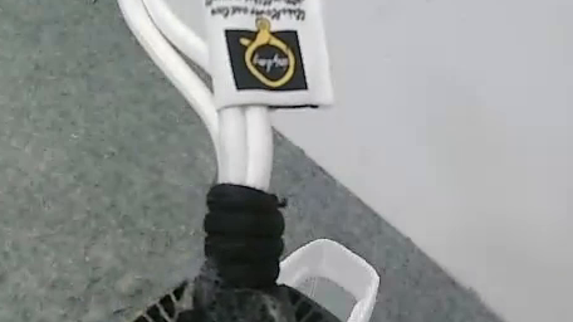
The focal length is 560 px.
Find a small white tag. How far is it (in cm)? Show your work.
Position in the image: (269, 57)
Opposite edges: (209, 48), (324, 41)
Apparent span = sqrt((324 - 209)^2 + (48 - 41)^2) = 115 px
Real span ≈ 2.6 cm
Depth = focal length * real span / apparent span = 560 * 2.6 / 115 = 12.7 cm
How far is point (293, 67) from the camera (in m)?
0.12
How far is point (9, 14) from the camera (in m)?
0.53
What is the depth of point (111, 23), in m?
0.57
